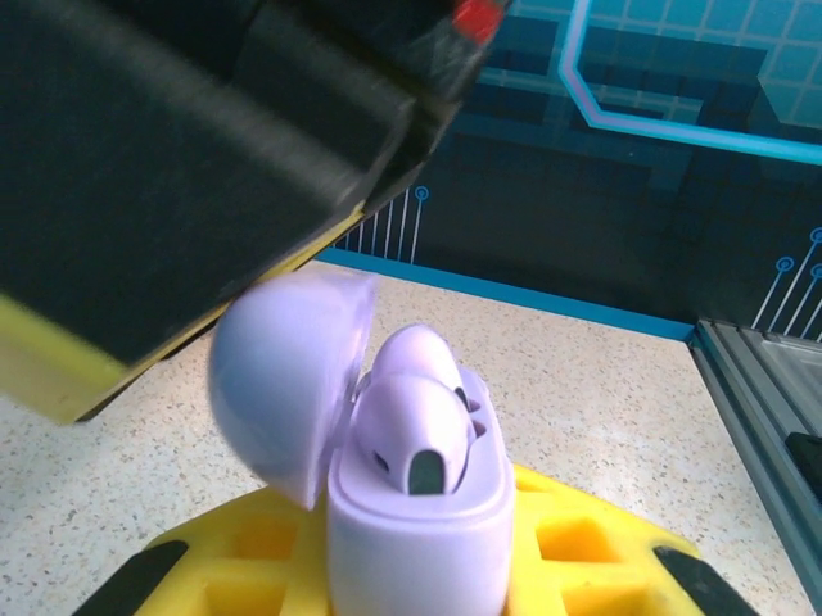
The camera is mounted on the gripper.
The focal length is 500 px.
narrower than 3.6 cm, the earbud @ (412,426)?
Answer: Yep.
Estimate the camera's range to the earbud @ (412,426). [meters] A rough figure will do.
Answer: 0.06 m.
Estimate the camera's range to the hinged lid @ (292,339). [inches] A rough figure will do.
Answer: 2 in.
